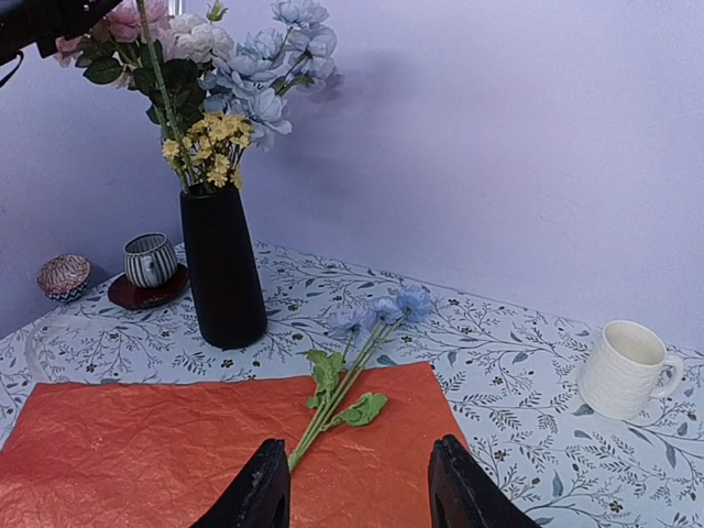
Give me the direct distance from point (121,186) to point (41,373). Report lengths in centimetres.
Roughly 44.1 centimetres in a straight line.
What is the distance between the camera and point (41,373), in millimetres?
Around 395 millimetres.
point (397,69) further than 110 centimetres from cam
no
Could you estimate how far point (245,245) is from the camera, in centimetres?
That's 44.4 centimetres.
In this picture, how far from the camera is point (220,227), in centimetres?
It's roughly 41.0 centimetres from the lens.
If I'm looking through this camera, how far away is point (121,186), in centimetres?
69.0 centimetres, roughly.
